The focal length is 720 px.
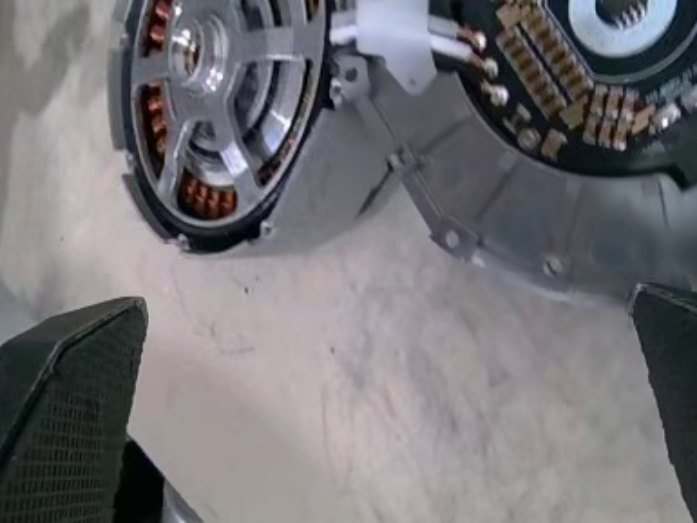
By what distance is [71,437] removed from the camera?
0.074m

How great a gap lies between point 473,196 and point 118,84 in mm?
119

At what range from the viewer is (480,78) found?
0.121 metres

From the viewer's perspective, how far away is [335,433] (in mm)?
198

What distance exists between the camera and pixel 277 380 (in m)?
0.214

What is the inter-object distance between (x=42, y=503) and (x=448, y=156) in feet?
0.277

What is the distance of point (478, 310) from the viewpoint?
0.519 feet

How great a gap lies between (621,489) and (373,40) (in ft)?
0.317

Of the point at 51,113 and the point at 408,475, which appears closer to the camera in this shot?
the point at 408,475

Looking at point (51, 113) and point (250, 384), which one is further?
point (51, 113)

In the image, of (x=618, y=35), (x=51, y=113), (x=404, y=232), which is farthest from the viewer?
(x=51, y=113)

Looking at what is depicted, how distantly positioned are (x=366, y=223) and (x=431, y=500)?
70 mm

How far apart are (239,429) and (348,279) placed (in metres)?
0.075

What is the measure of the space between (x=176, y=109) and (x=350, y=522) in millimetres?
120

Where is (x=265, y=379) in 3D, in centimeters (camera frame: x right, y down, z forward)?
(-2.5, 3.6, 21.9)

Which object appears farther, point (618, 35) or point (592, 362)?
point (592, 362)

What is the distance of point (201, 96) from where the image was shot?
0.170 m

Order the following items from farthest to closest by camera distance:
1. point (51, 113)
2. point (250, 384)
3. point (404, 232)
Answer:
point (51, 113) > point (250, 384) > point (404, 232)

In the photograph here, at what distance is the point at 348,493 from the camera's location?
196mm

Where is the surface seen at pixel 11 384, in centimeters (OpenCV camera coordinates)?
(-3.3, 1.2, 6.9)

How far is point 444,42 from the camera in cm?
12.1

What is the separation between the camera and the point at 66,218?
31.3 cm

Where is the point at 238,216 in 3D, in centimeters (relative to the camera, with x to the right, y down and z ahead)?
(-2.5, -1.0, 16.3)
